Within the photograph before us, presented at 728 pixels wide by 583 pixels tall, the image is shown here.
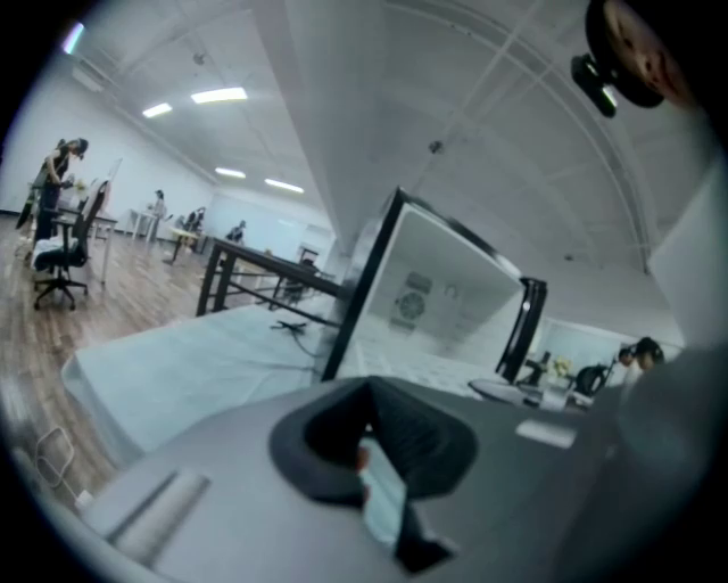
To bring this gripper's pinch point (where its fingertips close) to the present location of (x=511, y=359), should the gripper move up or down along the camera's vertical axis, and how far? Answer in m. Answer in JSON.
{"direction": "down", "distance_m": 0.107}

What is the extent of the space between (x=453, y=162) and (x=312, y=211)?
11.845 ft

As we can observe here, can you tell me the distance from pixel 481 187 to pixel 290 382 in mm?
3276

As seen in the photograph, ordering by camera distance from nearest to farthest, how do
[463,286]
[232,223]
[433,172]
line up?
[463,286] < [433,172] < [232,223]

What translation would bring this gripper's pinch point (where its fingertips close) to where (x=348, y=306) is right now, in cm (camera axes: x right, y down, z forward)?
(-3.3, -3.1, 14.9)

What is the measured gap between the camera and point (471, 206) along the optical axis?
2.636m

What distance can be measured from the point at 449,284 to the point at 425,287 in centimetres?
8.9

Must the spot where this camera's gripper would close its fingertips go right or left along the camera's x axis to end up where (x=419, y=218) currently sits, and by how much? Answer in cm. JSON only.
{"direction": "right", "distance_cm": 8.4}

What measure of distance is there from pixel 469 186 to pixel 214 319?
333.2cm

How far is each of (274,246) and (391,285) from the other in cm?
473.8

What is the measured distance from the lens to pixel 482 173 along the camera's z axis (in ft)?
6.201

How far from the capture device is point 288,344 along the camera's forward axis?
1.934ft

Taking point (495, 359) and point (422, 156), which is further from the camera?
point (422, 156)

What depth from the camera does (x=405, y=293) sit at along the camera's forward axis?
490mm

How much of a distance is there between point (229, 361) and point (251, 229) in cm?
508.2

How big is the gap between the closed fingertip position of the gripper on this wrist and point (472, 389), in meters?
0.195

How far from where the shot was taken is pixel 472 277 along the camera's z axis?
0.408m

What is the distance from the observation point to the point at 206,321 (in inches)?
17.76

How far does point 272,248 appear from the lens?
4.278 meters

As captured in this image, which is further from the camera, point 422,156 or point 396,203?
point 422,156

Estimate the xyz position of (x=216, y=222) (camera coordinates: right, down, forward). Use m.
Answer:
(-4.369, -2.050, 3.904)

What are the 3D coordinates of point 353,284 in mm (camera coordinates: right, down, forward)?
(-20, -14, 293)

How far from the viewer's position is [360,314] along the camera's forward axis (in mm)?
261

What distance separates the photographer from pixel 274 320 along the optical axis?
744 millimetres

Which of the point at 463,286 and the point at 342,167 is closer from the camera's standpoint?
the point at 463,286

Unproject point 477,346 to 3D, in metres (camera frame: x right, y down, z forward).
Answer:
(0.307, 0.150, 0.407)

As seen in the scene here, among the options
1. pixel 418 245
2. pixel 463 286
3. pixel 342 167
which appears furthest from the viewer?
pixel 342 167
